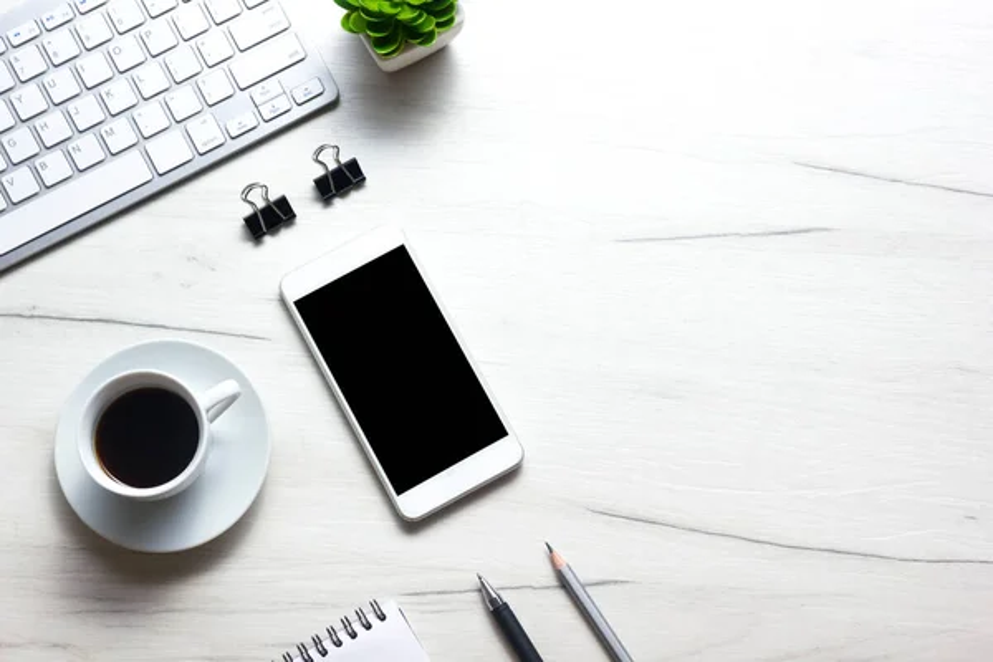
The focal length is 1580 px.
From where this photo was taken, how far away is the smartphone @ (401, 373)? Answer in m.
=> 0.793 m or so.
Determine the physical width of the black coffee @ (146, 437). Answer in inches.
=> 2.0 in or so.
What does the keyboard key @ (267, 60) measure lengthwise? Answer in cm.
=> Probably 3.6 cm.
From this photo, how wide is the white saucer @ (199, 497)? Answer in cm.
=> 10.6 cm
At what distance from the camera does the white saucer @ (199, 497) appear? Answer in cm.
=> It's roughly 77.8 cm from the lens.
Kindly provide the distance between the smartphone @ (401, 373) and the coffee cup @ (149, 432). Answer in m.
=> Somewhere around 0.127 m.
